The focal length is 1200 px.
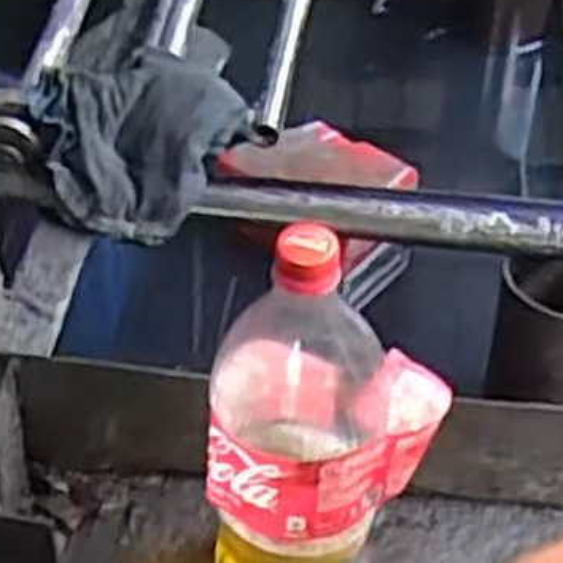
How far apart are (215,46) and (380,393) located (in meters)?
0.619

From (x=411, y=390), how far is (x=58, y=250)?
0.249 m

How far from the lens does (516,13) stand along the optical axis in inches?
48.12

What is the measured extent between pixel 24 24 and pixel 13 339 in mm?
695

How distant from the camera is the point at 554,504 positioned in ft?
2.670

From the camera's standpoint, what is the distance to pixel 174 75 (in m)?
0.779

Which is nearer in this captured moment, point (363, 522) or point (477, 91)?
point (363, 522)

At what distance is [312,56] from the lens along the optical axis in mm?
1293

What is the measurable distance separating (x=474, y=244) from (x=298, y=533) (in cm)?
23.0

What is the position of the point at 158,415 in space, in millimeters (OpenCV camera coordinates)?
(-81, 88, 779)

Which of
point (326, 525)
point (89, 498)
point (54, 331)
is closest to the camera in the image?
point (326, 525)

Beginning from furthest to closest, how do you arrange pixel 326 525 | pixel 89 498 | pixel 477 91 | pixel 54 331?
1. pixel 477 91
2. pixel 89 498
3. pixel 54 331
4. pixel 326 525

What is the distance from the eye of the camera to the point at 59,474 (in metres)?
0.820

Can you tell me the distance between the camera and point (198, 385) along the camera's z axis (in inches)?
29.81

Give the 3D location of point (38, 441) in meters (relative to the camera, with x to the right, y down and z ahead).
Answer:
(-0.167, 0.110, 0.813)

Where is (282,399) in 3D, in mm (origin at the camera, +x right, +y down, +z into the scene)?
(0, 69, 695)

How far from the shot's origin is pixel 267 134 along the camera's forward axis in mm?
778

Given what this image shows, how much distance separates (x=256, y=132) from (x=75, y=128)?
4.58 inches

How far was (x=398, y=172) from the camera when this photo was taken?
975 mm

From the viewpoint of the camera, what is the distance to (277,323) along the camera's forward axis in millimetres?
639

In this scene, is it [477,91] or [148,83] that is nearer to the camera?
[148,83]

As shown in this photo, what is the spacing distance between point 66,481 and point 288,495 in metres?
0.247

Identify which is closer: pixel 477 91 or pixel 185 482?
pixel 185 482
